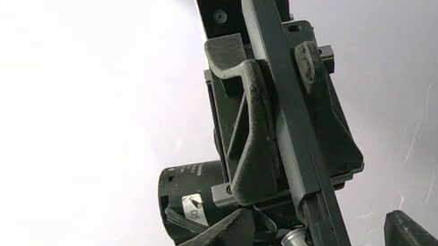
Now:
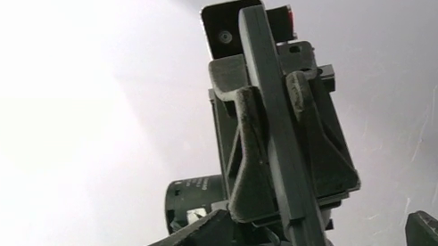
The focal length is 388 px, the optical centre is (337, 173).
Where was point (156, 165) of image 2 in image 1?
[150, 163]
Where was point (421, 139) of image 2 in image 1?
[415, 138]
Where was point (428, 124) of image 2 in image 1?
[422, 123]
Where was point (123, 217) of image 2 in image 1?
[113, 215]
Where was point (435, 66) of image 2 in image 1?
[429, 66]
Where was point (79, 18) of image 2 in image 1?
[69, 10]
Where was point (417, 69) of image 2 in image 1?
[412, 68]
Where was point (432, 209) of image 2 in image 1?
[425, 207]
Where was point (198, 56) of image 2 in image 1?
[192, 51]
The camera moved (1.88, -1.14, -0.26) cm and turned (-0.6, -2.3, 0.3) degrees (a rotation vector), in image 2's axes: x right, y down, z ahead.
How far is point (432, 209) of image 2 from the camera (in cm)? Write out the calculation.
Match in image 1: (425, 207)
Lens distortion: small
With the camera's turn undone = (425, 207) rotated by (0.6, 2.3, -0.3) degrees = (442, 203)
Parallax in x = 442 - 432 = 10 px
Pixels from centre = 442 - 337 = 105 px
Depth = (focal length * move right - pixels from centre * move ahead) / parallax = (388 * 1.88 - 105 * (-0.26)) / 10 = (729.44 - (-27.3)) / 10 = 756.74 / 10 = 75.7 cm
